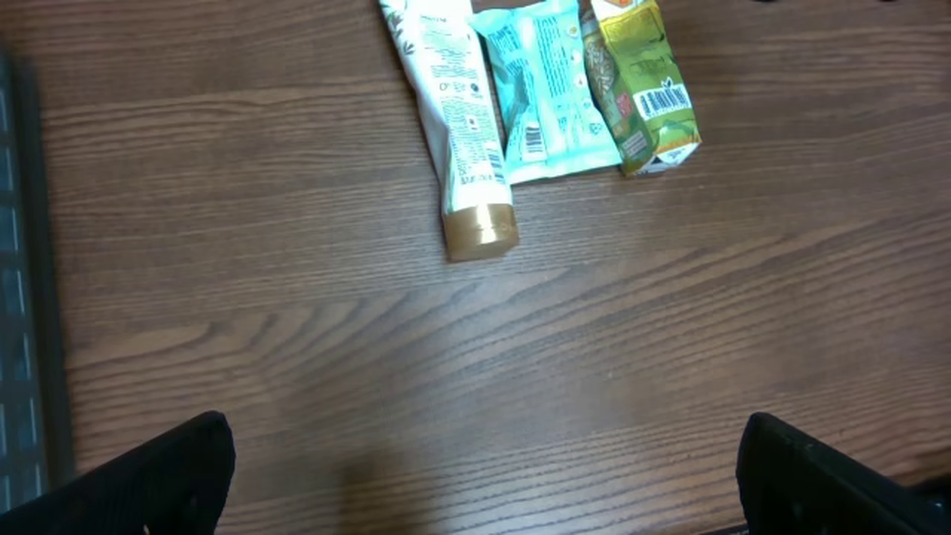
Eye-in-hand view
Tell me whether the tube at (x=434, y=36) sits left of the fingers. Yes.
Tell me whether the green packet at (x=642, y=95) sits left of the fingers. No.
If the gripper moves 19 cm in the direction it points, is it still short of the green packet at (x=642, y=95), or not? Yes.
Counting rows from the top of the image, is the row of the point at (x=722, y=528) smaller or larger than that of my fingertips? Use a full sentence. The row number is larger for the point at (x=722, y=528).
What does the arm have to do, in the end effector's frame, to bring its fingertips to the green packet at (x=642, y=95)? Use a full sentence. In the end effector's own frame, reaching the green packet at (x=642, y=95) takes a move of 109 mm right, 35 mm up and 264 mm forward.
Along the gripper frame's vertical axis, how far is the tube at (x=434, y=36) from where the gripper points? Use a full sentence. The gripper's vertical error to the tube at (x=434, y=36), expressed in its own frame, is 70 mm up.
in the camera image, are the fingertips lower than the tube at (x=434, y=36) Yes.
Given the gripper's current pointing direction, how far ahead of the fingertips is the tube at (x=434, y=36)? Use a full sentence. Ignoring sideways offset, the tube at (x=434, y=36) is ahead of the fingertips along the gripper's pointing direction by 295 mm.
